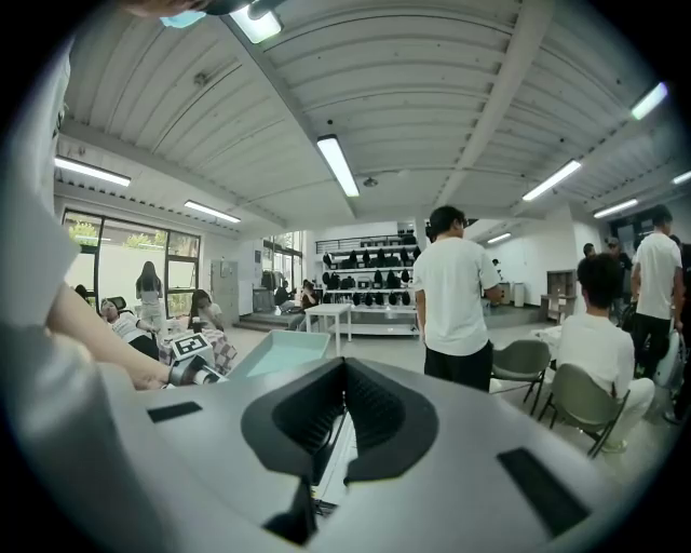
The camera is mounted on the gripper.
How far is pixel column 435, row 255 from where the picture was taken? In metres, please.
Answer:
0.88
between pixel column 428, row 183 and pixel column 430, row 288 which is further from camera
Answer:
pixel column 428, row 183
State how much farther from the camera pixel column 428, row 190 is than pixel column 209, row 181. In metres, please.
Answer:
0.84
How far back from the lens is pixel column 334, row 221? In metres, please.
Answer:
4.08
